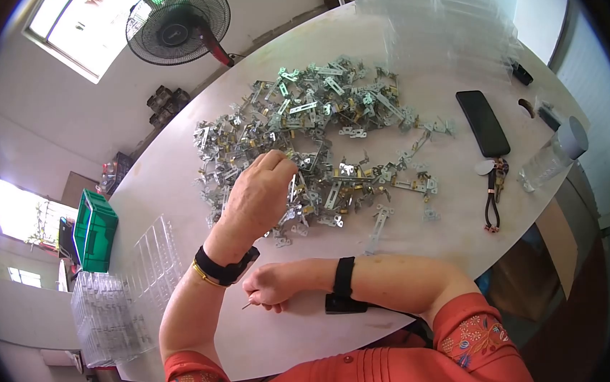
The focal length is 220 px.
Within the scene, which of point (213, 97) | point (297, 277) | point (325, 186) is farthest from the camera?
point (213, 97)

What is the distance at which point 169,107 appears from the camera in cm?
216.4

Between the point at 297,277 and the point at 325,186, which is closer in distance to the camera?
the point at 297,277

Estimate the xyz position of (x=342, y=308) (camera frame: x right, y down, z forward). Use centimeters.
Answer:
(6.1, 18.7, 31.7)

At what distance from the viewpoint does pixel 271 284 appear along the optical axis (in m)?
0.323

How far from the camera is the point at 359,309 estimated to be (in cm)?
31.4

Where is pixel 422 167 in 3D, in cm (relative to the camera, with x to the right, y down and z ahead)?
(20.8, -4.4, 35.2)

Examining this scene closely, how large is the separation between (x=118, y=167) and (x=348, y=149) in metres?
3.148

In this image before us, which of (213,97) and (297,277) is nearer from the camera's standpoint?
(297,277)

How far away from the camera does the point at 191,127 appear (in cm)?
66.8

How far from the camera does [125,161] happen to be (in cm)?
239.9

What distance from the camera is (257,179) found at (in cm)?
27.8

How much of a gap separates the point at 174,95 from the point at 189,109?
74.35 inches

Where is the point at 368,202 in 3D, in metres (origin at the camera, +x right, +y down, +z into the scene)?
(0.114, 0.019, 0.388)

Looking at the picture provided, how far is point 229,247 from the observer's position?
26.4cm

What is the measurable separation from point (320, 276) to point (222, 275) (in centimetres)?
14.2

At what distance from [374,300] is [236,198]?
0.242 metres

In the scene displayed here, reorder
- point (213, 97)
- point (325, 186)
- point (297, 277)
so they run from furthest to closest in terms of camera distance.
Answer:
point (213, 97), point (325, 186), point (297, 277)

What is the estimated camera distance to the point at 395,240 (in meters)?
0.351

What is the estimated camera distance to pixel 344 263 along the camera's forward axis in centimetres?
31.0

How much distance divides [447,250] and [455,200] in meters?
0.092

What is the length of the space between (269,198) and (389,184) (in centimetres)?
22.3
